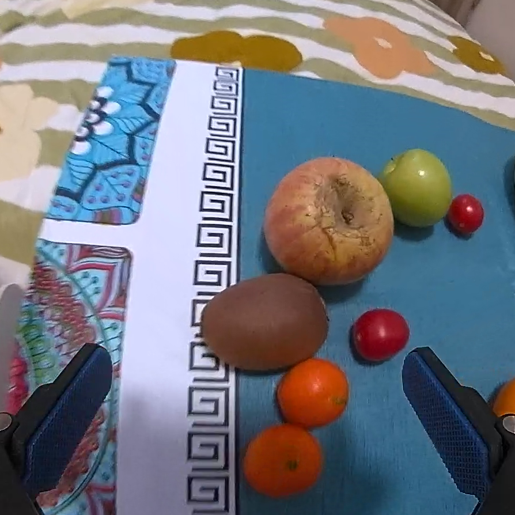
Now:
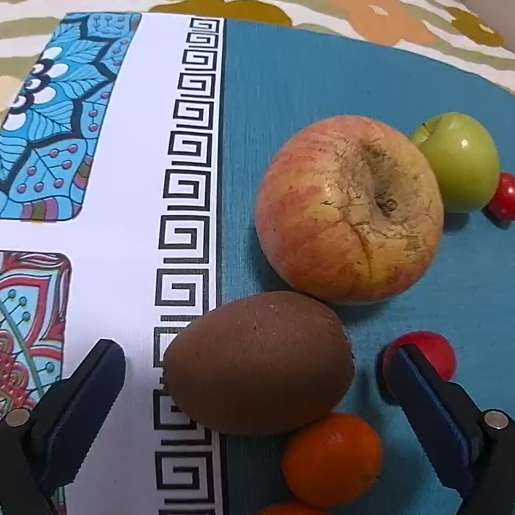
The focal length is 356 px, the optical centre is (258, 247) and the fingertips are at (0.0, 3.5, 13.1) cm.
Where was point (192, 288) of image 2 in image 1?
[219, 274]
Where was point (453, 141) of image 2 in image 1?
[413, 171]
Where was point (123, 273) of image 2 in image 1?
[169, 262]
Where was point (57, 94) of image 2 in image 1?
[113, 128]
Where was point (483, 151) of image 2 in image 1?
[438, 178]
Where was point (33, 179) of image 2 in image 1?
[100, 193]
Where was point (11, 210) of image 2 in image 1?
[83, 215]
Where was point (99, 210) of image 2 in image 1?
[153, 218]
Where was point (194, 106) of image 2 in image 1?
[221, 143]
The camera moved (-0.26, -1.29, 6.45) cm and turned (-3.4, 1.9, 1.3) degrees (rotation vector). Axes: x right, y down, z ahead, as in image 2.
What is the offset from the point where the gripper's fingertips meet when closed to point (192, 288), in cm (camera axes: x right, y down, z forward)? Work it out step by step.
Match in image 1: (219, 274)
Lens distortion: small
With the camera's turn undone = (219, 274) rotated by (3.4, -1.9, -1.3) degrees = (208, 254)
Parallax in y = 254 - 288 = -34 px
Pixels from centre = 254 - 247 = 7 px
Depth = (focal length * move down - pixels from centre * move ahead) / parallax = (356 * (-1.29) - 7 * 6.45) / (-34) = (-459.24 - 45.15) / (-34) = -504.39 / (-34) = 14.8 cm
Right of the camera = (x - centre x) * depth / focal length = (192 - 258) * 14.8 / 356 = -2.7 cm
Down from the camera = (y - centre y) * depth / focal length = (288 - 247) * 14.8 / 356 = 1.7 cm
Offset = (right, down, depth) - fingertips = (-2.7, 1.7, 14.8) - (0.0, 3.5, 13.1) = (-2.7, -1.8, 1.7) cm
If I closed now, would that point be between the fingertips? no
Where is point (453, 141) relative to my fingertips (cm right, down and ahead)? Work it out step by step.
Match in image 1: (413, 171)
Lens distortion: too large to triangulate
Depth: about 14.5 cm
Right of the camera: about 9.2 cm
Down from the camera: about -5.0 cm
Offset = (right, down, depth) - fingertips = (9.2, -5.0, 14.5) - (0.0, 3.5, 13.1) = (9.2, -8.5, 1.4) cm
If I closed now, would that point be between the fingertips? no
